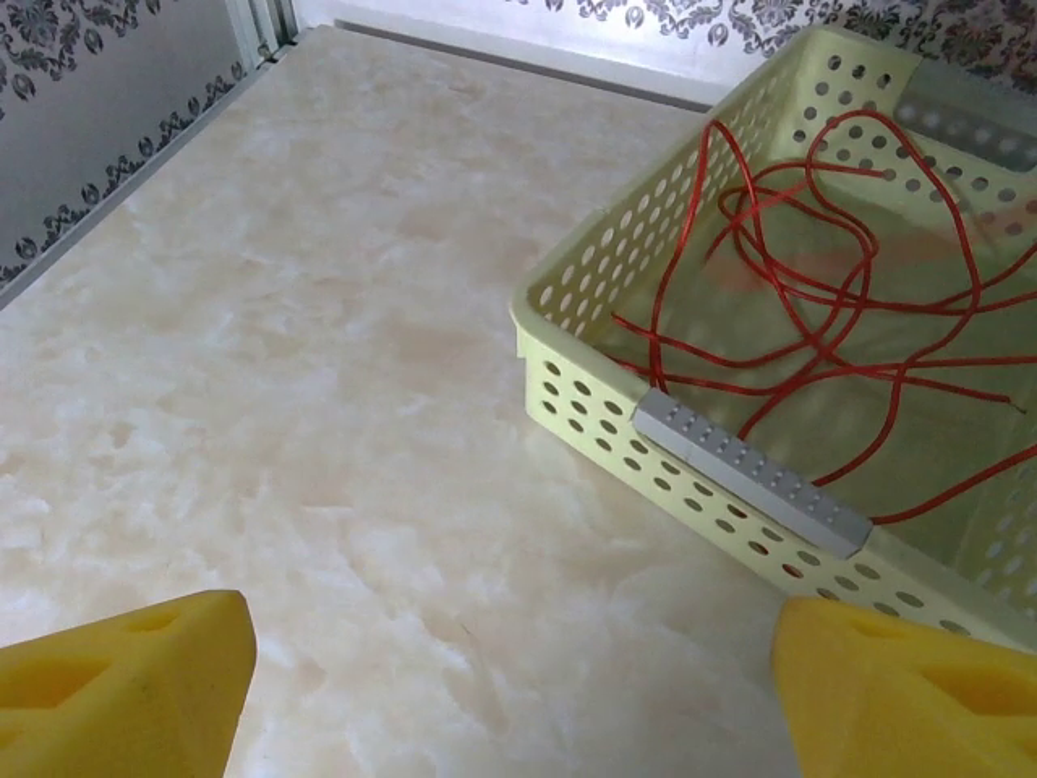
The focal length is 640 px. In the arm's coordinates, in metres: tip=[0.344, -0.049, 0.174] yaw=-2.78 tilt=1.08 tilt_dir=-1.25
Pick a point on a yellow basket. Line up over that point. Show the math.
Yellow basket: pixel (822, 76)
Where the gripper would land: (474, 756)
Offset right in the picture: about 0.190 m
Offset up in the picture: about 0.345 m
Picture right, in the arm's axes = (cos(yaw), sin(yaw)) = (cos(-2.78), sin(-2.78)) = (-0.935, -0.354)
Picture up, in the arm's axes = (-sin(yaw), cos(yaw)) = (0.354, -0.935)
Move = offset right * picture right + offset up * picture up = 0.190 * (-0.935, -0.354) + 0.345 * (0.354, -0.935) = (-0.056, -0.390) m
Goal = tip + move = (0.344, -0.049) + (-0.056, -0.390) = (0.288, -0.439) m
Length of the move = sqrt((-0.056)^2 + (-0.390)^2) = 0.394 m
Lined up before the move (within 0.02 m)? 0.394 >= 0.02, so no
